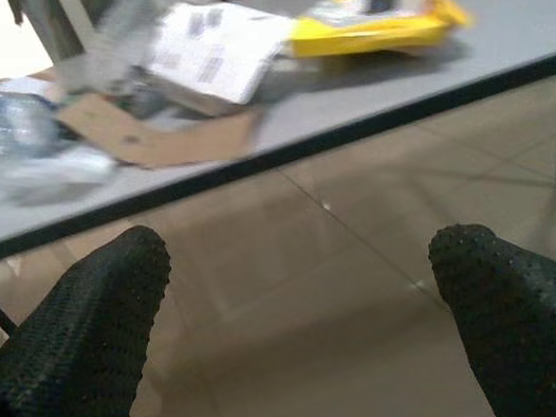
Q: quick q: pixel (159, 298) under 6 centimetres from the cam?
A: Nope
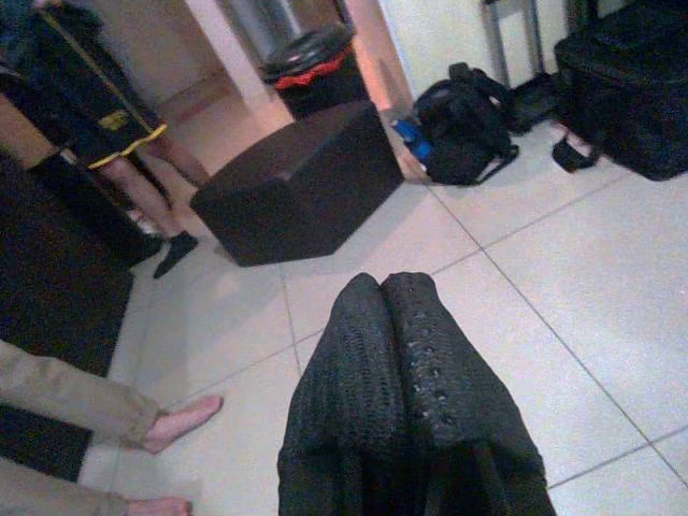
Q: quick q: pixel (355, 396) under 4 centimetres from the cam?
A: Nope
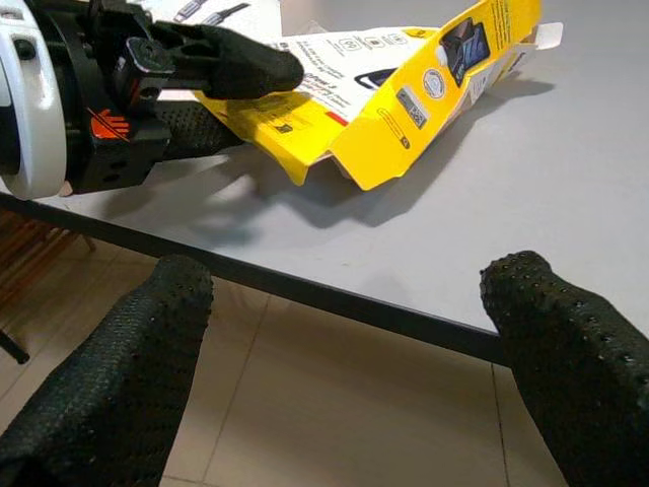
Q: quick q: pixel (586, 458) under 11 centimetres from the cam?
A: Yep
